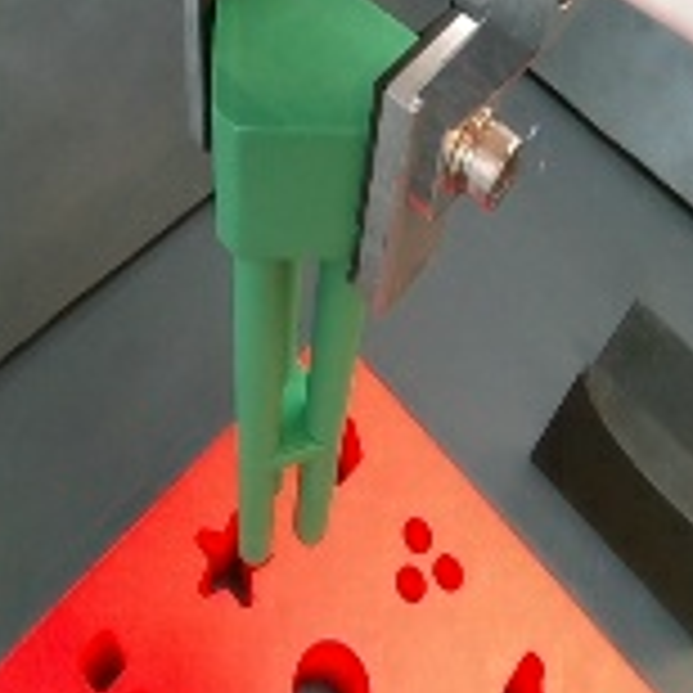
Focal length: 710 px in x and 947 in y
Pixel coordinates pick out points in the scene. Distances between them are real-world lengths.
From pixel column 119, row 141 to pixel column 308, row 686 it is 0.277 m.
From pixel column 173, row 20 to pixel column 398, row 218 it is 0.381 m.
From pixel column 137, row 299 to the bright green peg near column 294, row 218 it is 0.339 m.
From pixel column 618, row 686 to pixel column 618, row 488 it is 0.091 m.
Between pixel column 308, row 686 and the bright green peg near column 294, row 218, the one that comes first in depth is the bright green peg near column 294, row 218.
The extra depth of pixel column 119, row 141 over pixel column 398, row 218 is 0.313 m.
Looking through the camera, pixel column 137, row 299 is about 0.454 m away.
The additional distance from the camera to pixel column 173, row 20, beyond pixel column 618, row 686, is 0.112 m.
